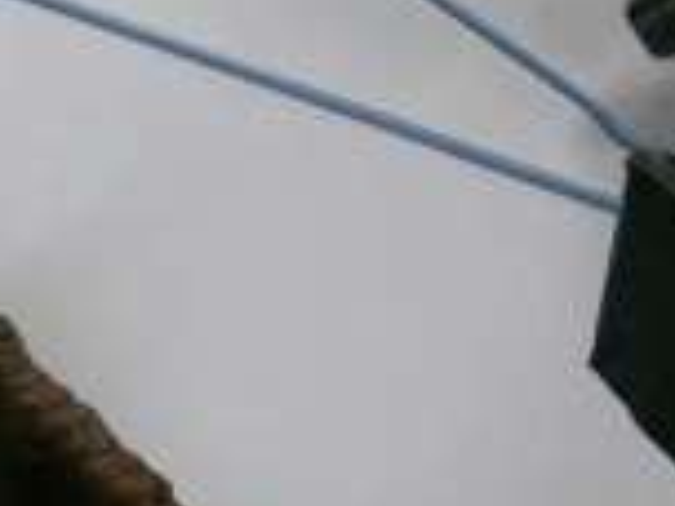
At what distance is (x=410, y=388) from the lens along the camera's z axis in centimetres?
28.0

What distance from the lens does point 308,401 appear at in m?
0.27

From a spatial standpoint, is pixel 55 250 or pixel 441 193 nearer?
pixel 55 250

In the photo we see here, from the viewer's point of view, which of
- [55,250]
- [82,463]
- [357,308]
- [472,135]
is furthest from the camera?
[472,135]

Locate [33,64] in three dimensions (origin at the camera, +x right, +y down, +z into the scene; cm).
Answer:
(-9.7, -6.0, 30.0)

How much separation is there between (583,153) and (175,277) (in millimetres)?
173

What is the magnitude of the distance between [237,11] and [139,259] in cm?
11.9

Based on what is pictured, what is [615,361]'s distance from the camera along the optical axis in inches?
4.65

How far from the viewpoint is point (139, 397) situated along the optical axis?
24.6cm

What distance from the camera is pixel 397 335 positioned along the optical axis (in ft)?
0.95

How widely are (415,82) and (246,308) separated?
12.7cm

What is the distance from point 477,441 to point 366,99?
13.0 cm

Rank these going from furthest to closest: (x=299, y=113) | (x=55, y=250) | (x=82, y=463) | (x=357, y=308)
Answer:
(x=299, y=113) → (x=357, y=308) → (x=55, y=250) → (x=82, y=463)

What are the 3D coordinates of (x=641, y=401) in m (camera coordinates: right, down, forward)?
(0.034, 0.017, 0.112)

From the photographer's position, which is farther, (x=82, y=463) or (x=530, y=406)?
(x=530, y=406)

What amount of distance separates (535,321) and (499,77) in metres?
0.11

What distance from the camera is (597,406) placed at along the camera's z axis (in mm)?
302

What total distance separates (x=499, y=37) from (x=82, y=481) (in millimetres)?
319

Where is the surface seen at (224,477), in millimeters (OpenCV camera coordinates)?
(-29, 57, 242)

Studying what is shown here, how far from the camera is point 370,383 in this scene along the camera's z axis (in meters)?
0.28

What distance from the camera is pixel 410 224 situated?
31.8 centimetres

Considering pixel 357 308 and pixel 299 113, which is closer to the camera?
pixel 357 308

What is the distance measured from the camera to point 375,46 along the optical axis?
1.193 feet
